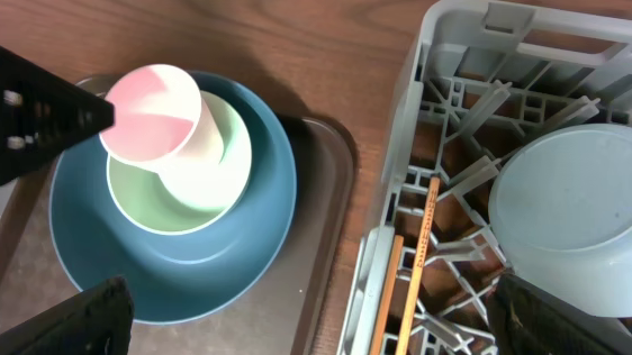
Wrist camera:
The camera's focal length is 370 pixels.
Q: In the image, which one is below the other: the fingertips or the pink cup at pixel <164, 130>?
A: the fingertips
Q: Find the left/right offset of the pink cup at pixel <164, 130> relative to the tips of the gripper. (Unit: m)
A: left by 0.107 metres
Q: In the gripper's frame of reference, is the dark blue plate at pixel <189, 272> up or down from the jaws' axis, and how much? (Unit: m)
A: down by 0.136 metres
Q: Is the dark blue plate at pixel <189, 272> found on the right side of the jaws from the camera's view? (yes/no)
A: no
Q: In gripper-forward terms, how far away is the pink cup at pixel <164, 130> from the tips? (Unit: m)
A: 0.191 metres
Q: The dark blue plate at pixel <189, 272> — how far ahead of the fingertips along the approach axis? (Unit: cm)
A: 17.7 centimetres
